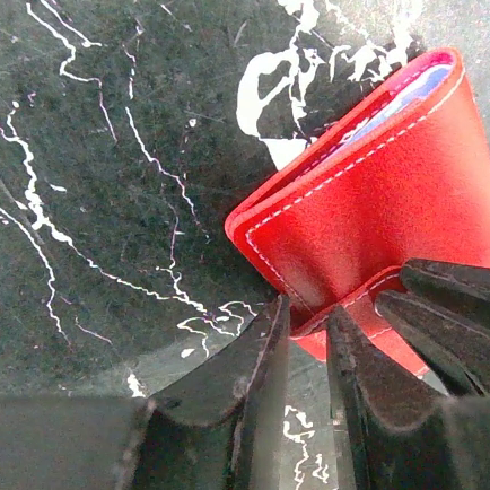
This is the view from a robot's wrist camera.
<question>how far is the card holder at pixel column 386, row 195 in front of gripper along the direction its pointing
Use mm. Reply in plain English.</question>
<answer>Around 12 millimeters forward.</answer>
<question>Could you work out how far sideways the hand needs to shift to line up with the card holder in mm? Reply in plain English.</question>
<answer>22 millimeters right.</answer>
